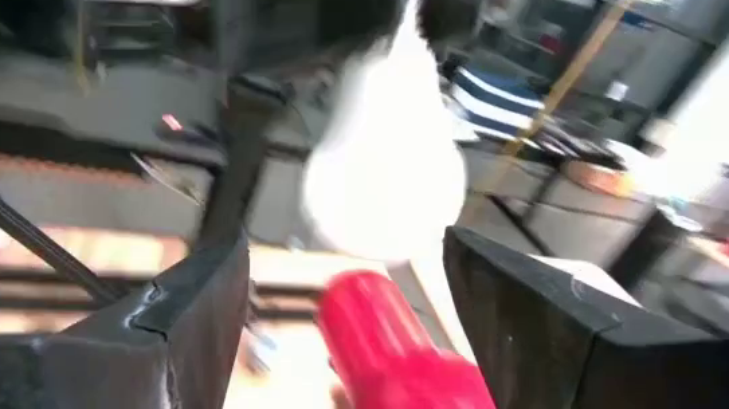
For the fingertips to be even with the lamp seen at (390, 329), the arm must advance 0.095m.
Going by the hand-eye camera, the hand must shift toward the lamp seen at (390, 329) down.
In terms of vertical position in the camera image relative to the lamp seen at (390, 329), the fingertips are further up.
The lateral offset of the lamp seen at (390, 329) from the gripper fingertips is 0.032m right.
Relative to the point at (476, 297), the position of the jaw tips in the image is higher.
